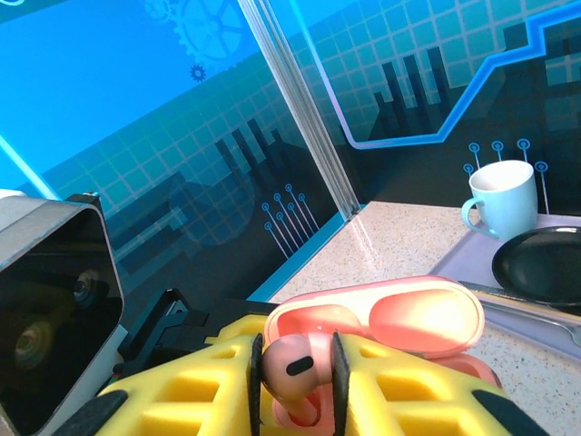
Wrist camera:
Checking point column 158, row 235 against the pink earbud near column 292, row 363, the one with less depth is the pink earbud near column 292, row 363.
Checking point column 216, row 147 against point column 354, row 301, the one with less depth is point column 354, row 301.
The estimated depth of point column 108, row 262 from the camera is 0.100 m.
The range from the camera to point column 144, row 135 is 0.621 m.
